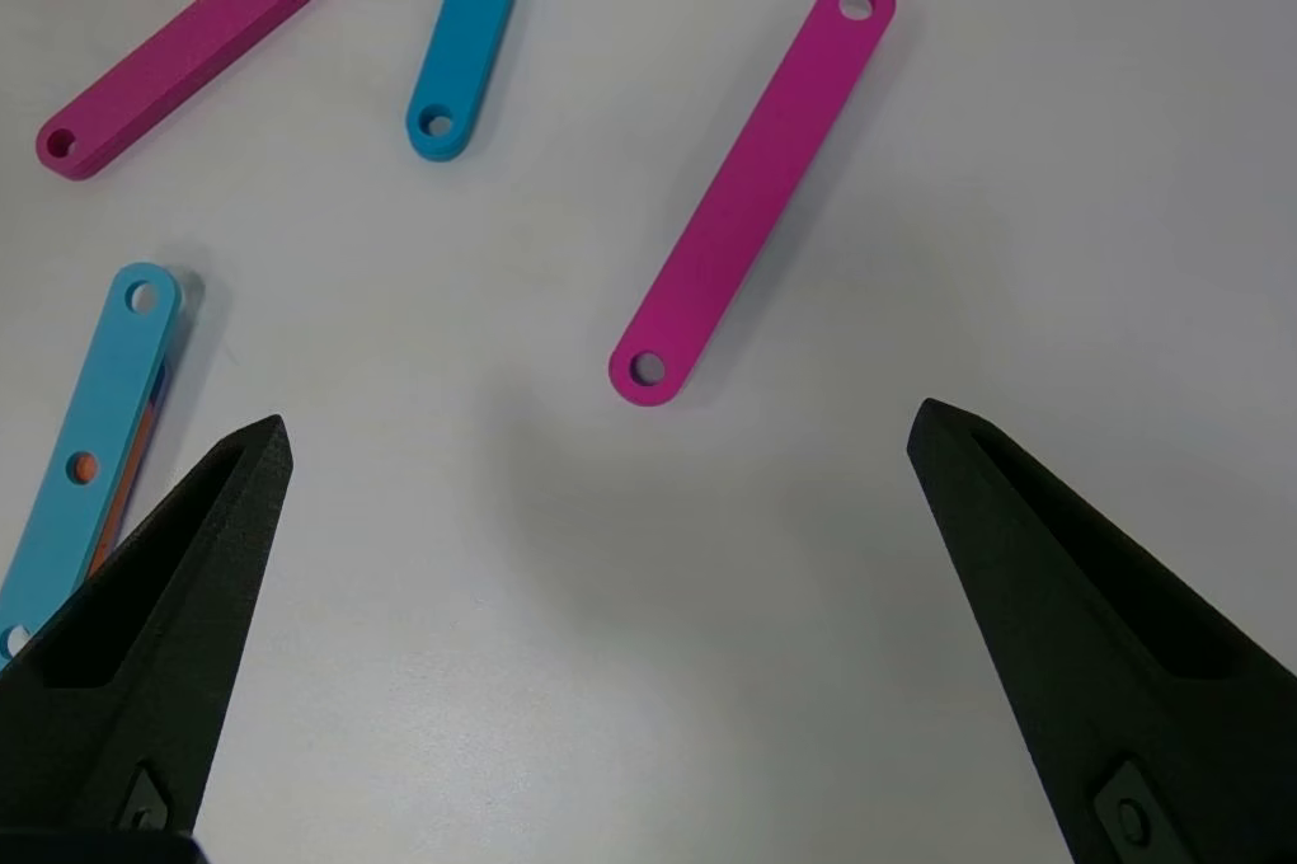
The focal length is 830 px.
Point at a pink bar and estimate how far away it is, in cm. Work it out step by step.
Location: (755, 192)
Opposite edges: (717, 175), (783, 213)
Span in the image = sqrt((783 - 717)**2 + (213 - 175)**2) = 76 px
True span ~ 2.0 cm
Distance from the camera = focal length * true span / span in the image = 830 * 2.0 / 76 = 21.8 cm
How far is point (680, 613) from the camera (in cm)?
21.6
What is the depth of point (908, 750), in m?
0.206
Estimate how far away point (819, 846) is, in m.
0.205
